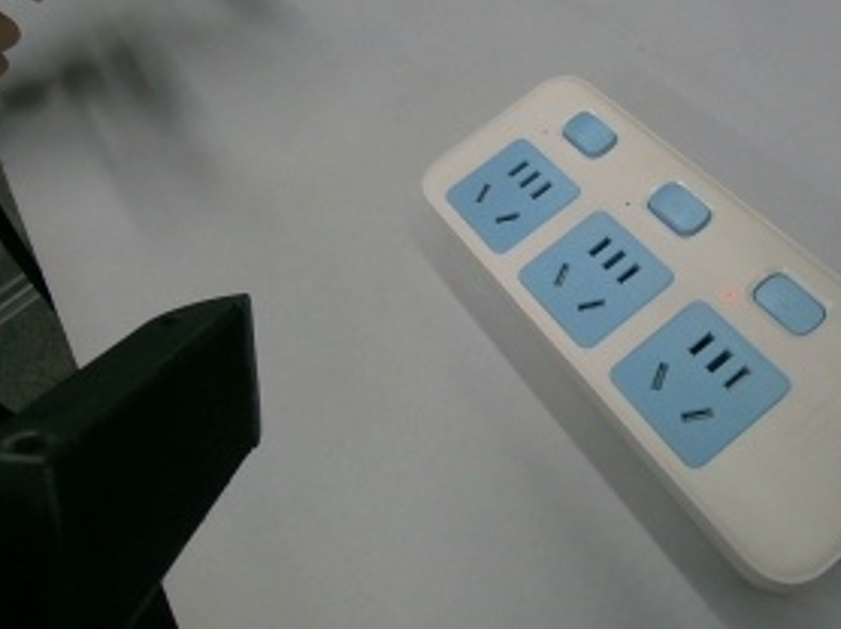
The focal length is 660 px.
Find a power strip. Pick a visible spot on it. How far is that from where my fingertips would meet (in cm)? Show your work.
Where the fingertips would meet: pixel (556, 304), depth ≈ 11.2 cm
Power strip: pixel (730, 349), depth ≈ 17.3 cm
Ahead = object depth − fingertip depth = 17.3 − 11.2 = 6.1 cm
Right of the fingertips ≈ 5.1 cm
Down from the fingertips ≈ 1.5 cm
Distance = √(ahead² + right² + down²) = √(6.1² + 5.1² + 1.5²) = 8.1 cm
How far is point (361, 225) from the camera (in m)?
0.263
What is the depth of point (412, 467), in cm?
20.9
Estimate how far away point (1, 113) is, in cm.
36.8
